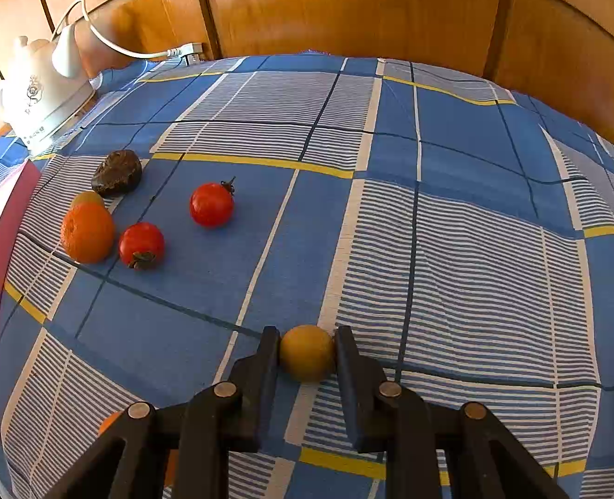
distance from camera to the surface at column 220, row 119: 22.1 centimeters.
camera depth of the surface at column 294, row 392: 10.9 centimeters.
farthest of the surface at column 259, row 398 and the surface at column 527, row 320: The surface at column 527, row 320.
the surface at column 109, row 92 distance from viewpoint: 32.3 centimeters.
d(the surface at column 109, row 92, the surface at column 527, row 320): 56.2 centimeters.
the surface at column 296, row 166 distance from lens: 18.1 centimeters.
